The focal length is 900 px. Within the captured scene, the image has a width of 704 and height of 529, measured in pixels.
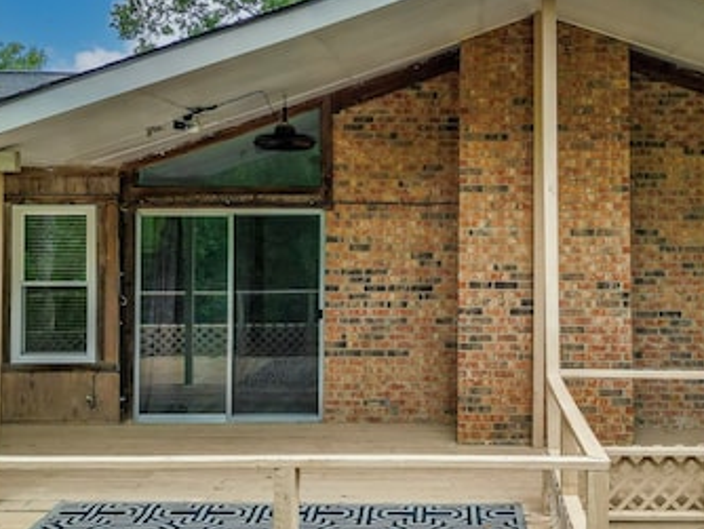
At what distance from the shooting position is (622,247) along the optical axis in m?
6.96

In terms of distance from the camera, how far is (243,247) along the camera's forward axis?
26.6ft

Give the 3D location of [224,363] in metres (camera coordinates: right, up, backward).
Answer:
(-1.10, -0.86, -8.19)

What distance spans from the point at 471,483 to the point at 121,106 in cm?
346

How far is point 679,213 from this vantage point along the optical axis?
757 centimetres

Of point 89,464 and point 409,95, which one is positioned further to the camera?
point 409,95

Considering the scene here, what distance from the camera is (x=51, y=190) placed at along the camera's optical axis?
27.1ft

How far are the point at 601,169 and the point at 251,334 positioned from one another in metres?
3.38

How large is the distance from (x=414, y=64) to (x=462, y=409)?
9.70ft

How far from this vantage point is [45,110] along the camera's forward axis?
537cm

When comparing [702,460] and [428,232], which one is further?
[428,232]

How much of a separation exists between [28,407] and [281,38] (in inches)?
186

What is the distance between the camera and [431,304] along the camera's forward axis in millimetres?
7882

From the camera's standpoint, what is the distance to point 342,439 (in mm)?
7448

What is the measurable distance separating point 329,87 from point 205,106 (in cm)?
134

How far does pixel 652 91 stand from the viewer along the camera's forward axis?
24.8 ft

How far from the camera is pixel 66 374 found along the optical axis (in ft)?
27.4

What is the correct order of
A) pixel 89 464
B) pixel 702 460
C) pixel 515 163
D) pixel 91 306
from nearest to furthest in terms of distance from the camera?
pixel 89 464 → pixel 702 460 → pixel 515 163 → pixel 91 306

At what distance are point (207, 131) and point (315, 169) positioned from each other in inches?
38.3

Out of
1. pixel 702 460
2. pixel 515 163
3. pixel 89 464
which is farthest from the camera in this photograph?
pixel 515 163

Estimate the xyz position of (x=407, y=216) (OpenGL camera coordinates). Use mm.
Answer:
(494, 429, -7855)

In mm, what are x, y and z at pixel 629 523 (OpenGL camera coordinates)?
(1809, -1688, -5824)
